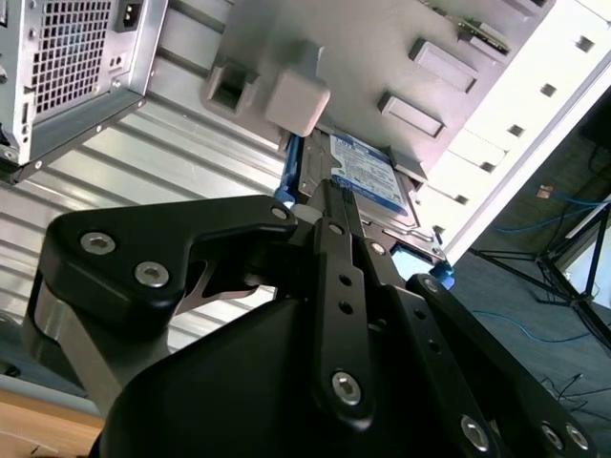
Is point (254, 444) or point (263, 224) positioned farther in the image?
point (263, 224)

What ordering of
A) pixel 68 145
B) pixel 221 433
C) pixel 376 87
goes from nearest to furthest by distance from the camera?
pixel 221 433, pixel 68 145, pixel 376 87

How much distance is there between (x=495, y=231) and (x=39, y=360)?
56.59 inches

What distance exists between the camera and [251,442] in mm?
56

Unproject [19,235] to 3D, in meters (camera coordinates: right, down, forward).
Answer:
(-0.322, 0.009, 0.422)

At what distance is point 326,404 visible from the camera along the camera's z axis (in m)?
0.060

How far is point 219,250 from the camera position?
0.099m

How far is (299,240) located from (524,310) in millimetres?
1689

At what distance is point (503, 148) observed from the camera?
0.347 metres

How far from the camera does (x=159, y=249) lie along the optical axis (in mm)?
80

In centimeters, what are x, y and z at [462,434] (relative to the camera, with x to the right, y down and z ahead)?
(2.7, 3.5, 6.3)

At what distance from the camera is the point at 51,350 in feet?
0.270

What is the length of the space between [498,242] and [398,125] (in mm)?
1195

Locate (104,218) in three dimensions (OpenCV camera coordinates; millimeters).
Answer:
(-43, -2, 81)

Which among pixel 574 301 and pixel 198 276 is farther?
pixel 574 301

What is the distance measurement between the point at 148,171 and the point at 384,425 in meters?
0.362

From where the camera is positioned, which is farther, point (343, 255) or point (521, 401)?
point (343, 255)

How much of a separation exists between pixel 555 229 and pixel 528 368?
0.767 m

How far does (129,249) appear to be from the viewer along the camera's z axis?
0.077 meters

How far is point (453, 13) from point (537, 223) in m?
1.233

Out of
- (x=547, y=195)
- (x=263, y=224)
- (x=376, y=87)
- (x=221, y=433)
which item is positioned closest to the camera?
(x=221, y=433)

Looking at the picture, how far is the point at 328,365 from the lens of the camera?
6.6 centimetres

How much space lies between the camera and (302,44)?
0.302 m
